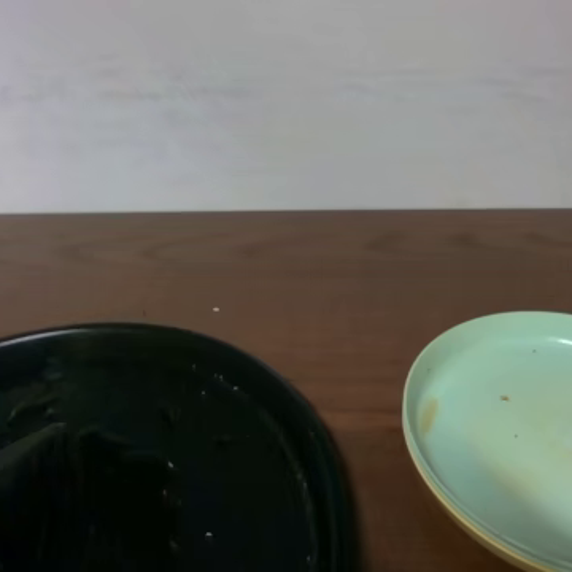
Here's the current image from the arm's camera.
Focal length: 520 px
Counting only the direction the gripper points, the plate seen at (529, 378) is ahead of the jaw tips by 217 millimeters.
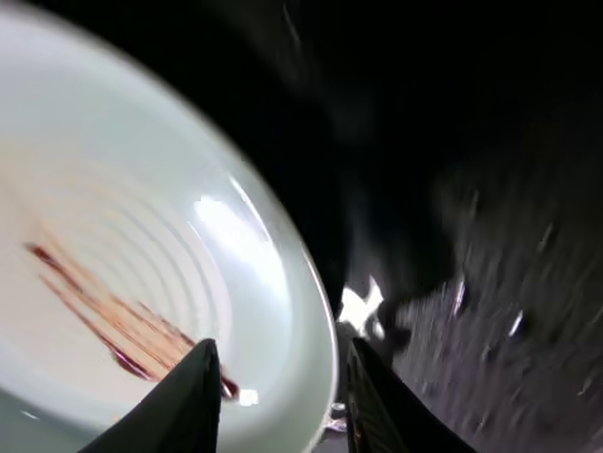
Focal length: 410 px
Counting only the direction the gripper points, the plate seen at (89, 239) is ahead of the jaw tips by 42 millimeters.
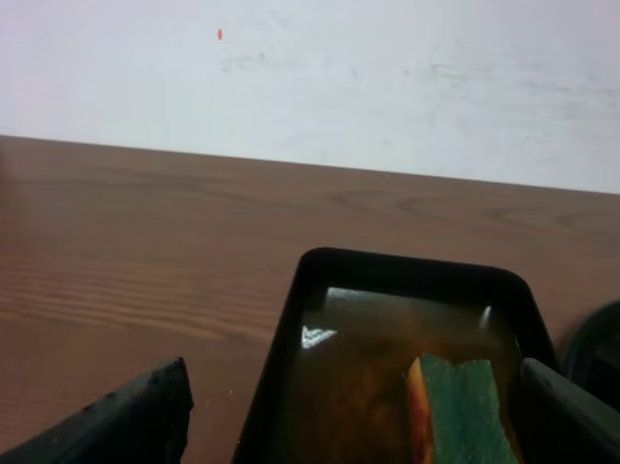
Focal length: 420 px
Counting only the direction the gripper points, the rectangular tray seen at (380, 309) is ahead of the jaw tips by 221 millimeters.
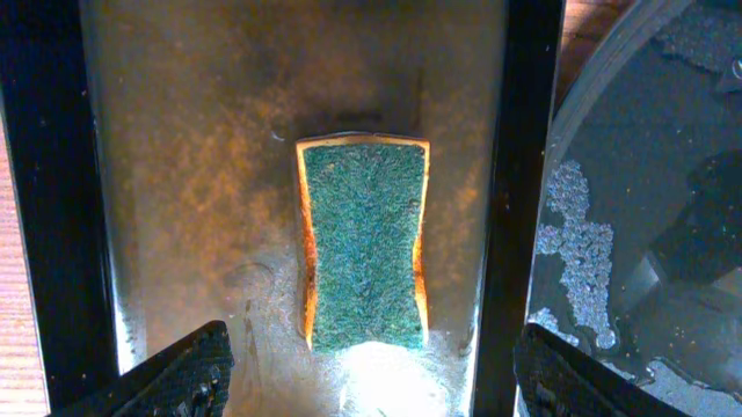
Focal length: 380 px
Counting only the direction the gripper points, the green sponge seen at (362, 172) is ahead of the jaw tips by 65 millimeters.
